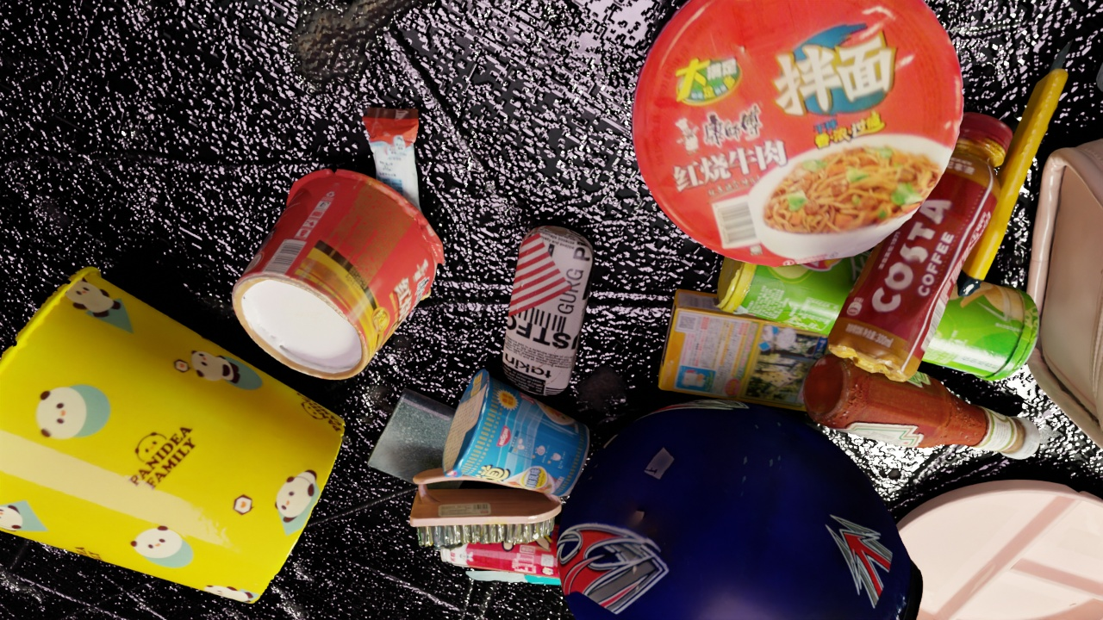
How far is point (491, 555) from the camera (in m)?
0.794
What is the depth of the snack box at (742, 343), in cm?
64.7
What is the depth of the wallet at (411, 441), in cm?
78.1
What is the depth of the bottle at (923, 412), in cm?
62.4
